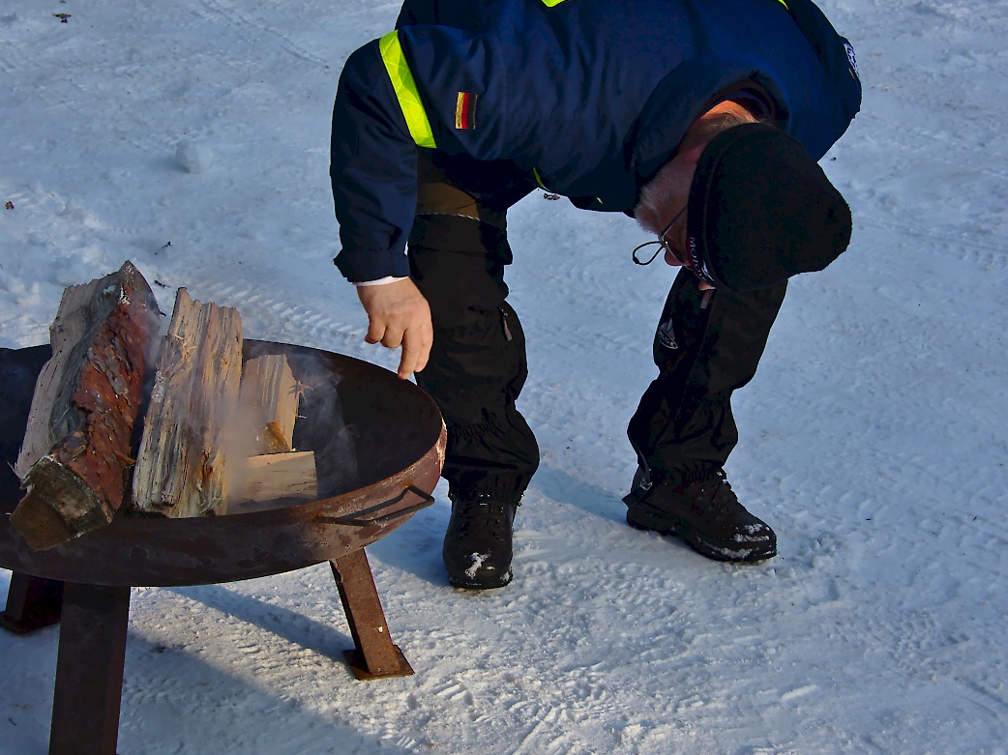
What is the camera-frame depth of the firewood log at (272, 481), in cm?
235.7
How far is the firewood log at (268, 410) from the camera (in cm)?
249.8
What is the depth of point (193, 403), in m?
2.365
